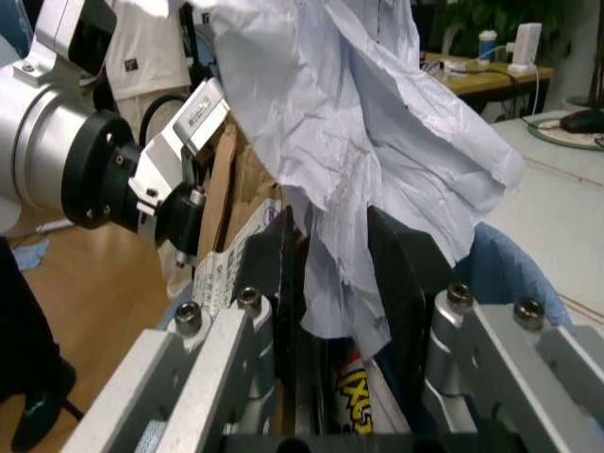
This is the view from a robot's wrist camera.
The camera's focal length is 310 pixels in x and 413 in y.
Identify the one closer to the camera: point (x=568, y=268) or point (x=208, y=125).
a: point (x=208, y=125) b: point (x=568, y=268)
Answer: a
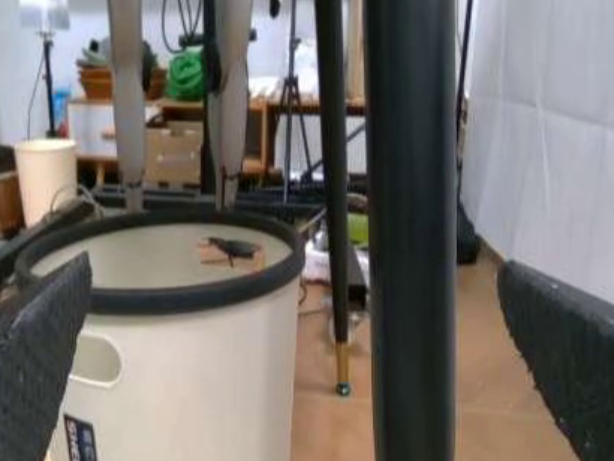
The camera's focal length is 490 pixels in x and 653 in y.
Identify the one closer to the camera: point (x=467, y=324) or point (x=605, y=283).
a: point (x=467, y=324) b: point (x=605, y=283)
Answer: b
